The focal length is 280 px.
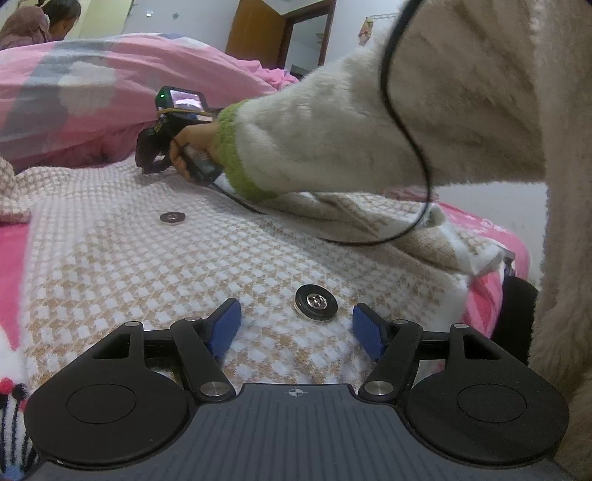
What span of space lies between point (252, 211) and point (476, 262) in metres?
0.250

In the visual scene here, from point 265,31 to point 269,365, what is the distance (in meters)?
3.018

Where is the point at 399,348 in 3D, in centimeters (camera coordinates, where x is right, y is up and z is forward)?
(3.2, -3.3, 7.8)

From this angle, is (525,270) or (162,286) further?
(525,270)

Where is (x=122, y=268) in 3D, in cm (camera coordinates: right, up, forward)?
(-11.5, -1.7, 15.6)

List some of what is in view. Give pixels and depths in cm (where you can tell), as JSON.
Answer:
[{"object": "beige-and-white checked cardigan", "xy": [129, 266], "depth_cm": 16.1}, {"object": "person", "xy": [40, 22]}, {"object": "black button", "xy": [316, 303], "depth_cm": 16.1}, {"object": "bulky pink quilt", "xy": [92, 92], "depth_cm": 36.3}, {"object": "fluffy sleeve", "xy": [333, 140]}, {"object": "doorway", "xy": [306, 40], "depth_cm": 252.0}]

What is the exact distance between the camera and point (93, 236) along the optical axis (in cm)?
17.7

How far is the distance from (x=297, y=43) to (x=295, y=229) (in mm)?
3231

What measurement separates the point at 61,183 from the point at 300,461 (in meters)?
0.412

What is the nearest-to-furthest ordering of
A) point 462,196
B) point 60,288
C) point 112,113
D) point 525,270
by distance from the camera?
1. point 60,288
2. point 112,113
3. point 525,270
4. point 462,196

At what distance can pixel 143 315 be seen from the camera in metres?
0.124

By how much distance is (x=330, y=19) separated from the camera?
1863 millimetres

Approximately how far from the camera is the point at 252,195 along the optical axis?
329 millimetres

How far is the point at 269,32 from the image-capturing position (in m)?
2.230

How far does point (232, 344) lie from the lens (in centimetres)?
12.2

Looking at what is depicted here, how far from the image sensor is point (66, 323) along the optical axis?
9.5cm

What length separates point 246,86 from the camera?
27.16 inches

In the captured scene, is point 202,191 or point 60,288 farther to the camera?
point 202,191
